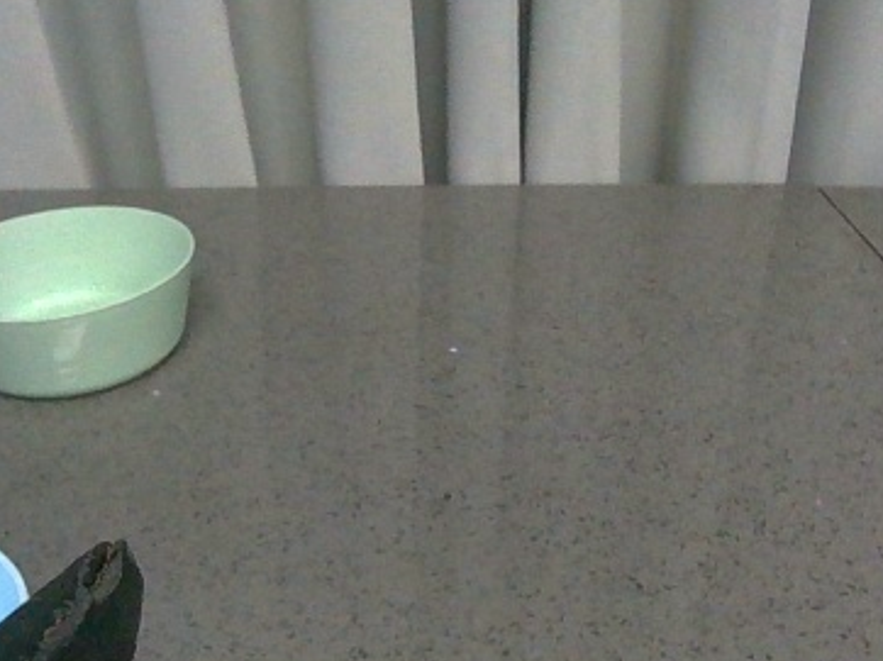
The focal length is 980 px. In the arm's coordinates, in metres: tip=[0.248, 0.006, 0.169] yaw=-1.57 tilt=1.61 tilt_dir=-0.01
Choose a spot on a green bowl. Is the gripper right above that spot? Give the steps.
Green bowl: pixel (59, 325)
Spot straight below the gripper: below the picture
Offset right in the picture ≈ -0.153 m
Offset up in the picture ≈ 0.259 m
Picture right, in the arm's axes = (cos(yaw), sin(yaw)) = (cos(-1.57), sin(-1.57)) = (0.001, -1.000)
Picture up, in the arm's axes = (-sin(yaw), cos(yaw)) = (1.000, 0.001)
Move = offset right * picture right + offset up * picture up = -0.153 * (0.001, -1.000) + 0.259 * (1.000, 0.001) = (0.259, 0.153) m
Goal = tip + move = (0.248, 0.006) + (0.259, 0.153) = (0.507, 0.159) m
Distance to move = sqrt(0.259^2 + 0.153^2) = 0.301 m
Lined up (within 0.02 m)? 0.301 >= 0.02, so no
